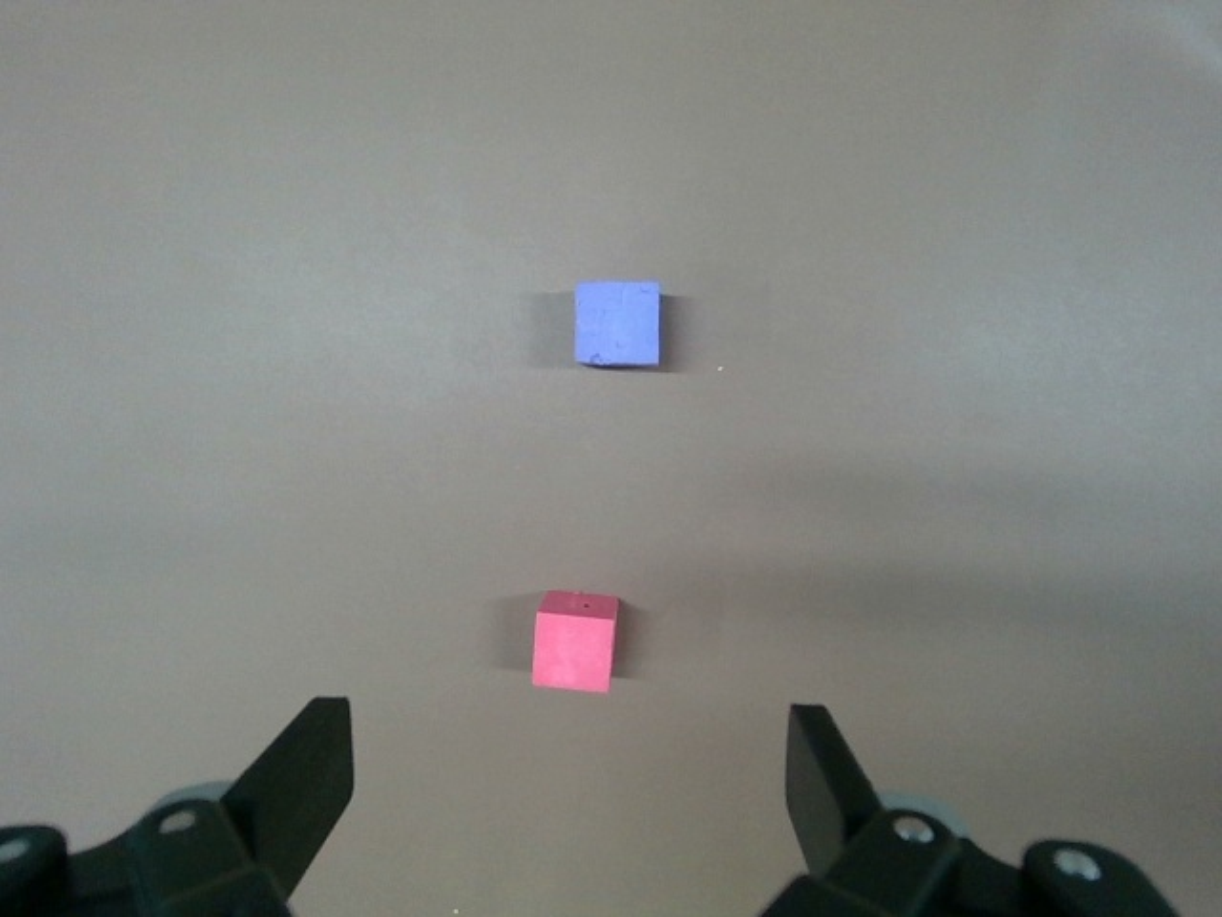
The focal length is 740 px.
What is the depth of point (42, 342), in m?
0.62
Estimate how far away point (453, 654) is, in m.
0.63
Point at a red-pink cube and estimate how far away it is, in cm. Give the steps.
Location: (575, 640)
Opposite edges: (569, 688), (579, 593)
Apparent size = sqrt((579 - 569)^2 + (688 - 593)^2) = 96 px
Physical size: about 7.6 cm
Distance = focal length * physical size / apparent size = 740 * 7.6 / 96 = 58.6 cm
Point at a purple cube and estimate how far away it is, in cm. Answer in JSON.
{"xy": [621, 321], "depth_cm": 54.1}
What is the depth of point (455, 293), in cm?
59.9
